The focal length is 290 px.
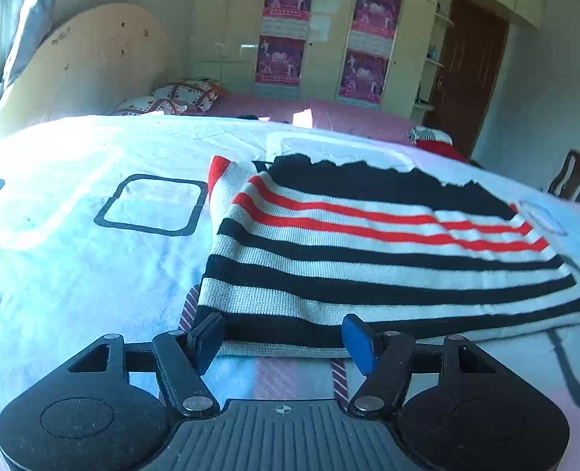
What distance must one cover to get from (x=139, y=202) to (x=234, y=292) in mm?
180

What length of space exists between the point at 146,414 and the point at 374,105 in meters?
2.809

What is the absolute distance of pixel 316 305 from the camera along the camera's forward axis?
0.189 meters

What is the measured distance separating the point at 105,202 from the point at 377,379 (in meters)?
0.317

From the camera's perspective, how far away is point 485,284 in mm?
233

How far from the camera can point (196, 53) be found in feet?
6.922

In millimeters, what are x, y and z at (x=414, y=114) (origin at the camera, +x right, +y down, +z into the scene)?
(1283, -1257, 2662)

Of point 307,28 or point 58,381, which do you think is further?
point 307,28

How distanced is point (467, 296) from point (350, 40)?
254.6 centimetres

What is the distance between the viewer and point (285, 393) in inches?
6.07

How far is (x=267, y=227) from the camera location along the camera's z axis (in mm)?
233

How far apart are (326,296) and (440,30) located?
3244 mm

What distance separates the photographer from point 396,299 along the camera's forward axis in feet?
0.672

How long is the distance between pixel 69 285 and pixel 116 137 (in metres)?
0.337

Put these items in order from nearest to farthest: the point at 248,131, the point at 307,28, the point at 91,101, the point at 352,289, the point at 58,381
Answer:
the point at 58,381 < the point at 352,289 < the point at 248,131 < the point at 91,101 < the point at 307,28

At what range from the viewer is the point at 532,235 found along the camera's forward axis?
31.8cm

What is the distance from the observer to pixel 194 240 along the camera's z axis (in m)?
0.253

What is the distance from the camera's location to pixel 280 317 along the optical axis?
0.173 metres

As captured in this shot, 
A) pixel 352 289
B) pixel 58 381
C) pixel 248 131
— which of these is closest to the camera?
pixel 58 381

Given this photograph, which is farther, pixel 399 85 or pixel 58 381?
pixel 399 85

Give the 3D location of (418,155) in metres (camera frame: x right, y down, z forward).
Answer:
(0.248, -0.156, 0.517)

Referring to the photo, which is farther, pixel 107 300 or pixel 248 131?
pixel 248 131

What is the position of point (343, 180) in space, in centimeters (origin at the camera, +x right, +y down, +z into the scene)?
(6.3, -6.5, 33.9)
